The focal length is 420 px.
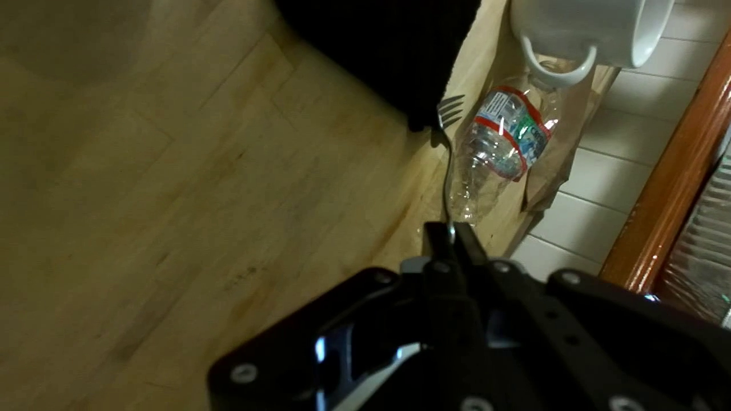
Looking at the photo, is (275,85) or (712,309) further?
(712,309)

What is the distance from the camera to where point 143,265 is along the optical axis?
0.615ft

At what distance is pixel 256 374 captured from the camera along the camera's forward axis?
0.277 feet

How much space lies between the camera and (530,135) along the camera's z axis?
0.33 m

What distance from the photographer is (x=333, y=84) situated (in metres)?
0.23

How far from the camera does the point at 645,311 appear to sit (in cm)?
10.4

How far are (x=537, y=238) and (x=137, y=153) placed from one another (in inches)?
22.53

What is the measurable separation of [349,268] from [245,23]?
0.17 metres

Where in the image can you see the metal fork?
[447, 177]

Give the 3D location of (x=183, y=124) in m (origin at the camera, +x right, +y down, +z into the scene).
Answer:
(-0.078, -0.035, 0.178)

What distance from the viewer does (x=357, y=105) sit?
24.9 centimetres

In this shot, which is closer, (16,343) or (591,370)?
(591,370)

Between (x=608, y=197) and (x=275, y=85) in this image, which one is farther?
(x=608, y=197)

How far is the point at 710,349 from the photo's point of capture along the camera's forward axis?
92mm

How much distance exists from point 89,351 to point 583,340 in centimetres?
19.5

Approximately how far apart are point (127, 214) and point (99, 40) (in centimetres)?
6.8

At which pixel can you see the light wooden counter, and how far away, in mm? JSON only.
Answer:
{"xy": [200, 200], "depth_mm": 196}

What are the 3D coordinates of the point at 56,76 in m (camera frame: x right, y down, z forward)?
(-0.105, -0.044, 0.141)

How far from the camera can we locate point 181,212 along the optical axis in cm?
19.2
